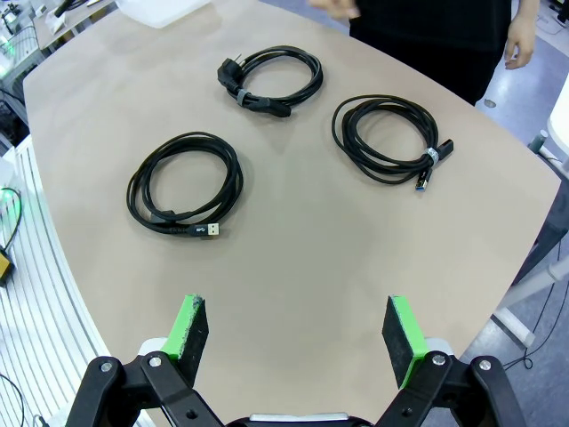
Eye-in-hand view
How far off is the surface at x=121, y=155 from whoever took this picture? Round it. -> about 45 cm
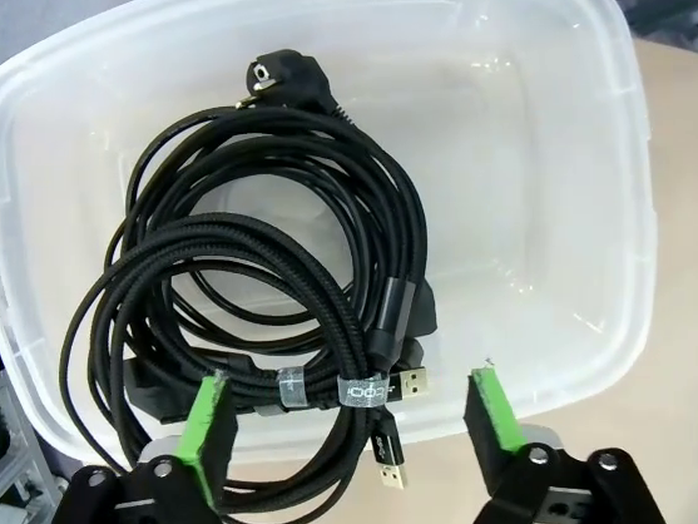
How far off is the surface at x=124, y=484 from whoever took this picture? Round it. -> about 9 cm
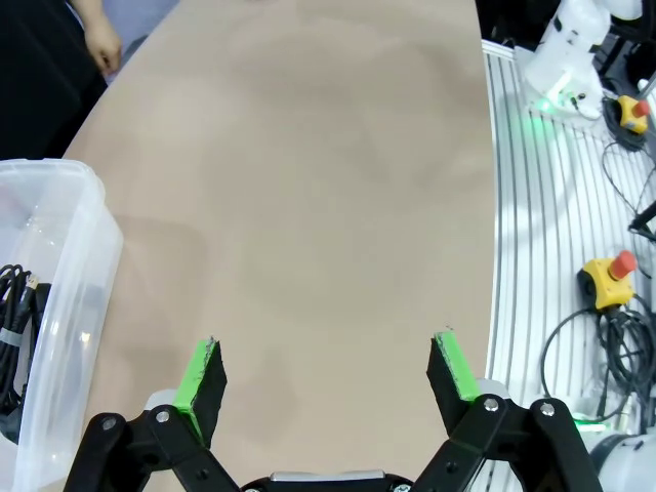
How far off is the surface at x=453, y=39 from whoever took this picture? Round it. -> about 55 cm
